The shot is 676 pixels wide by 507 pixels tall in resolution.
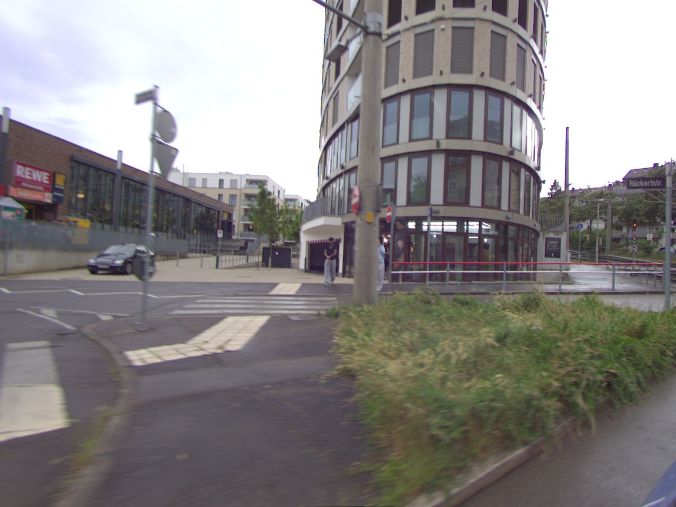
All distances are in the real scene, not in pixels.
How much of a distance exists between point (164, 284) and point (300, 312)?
8.57 m

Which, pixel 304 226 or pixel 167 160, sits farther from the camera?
pixel 304 226

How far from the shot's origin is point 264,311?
10.3m

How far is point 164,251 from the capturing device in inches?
1348

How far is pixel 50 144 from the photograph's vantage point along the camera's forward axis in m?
30.7

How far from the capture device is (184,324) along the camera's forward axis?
8.35 meters

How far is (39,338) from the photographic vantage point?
23.1 ft

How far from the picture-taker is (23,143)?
28417mm

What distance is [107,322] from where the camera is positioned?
28.5 ft

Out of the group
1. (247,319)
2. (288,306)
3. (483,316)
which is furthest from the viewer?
(288,306)

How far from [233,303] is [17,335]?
518 centimetres

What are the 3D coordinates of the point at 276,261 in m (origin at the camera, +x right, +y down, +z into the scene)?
(-5.79, 0.76, 40.56)

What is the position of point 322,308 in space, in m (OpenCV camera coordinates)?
(-0.39, 1.37, 11.00)

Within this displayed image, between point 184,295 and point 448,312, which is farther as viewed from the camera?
point 184,295

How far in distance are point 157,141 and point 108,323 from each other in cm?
360

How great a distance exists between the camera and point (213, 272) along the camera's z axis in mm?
26153

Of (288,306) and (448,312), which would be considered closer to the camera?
(448,312)

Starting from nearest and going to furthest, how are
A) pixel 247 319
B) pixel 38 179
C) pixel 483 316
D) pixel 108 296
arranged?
pixel 483 316 → pixel 247 319 → pixel 108 296 → pixel 38 179

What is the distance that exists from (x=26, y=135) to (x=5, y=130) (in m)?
6.16

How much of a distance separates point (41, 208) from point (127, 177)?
28.2 ft

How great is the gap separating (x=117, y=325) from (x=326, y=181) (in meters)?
20.9

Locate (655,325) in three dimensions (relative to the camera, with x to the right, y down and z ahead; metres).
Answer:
(4.56, 0.99, 5.81)

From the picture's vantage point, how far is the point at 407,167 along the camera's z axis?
1930 centimetres
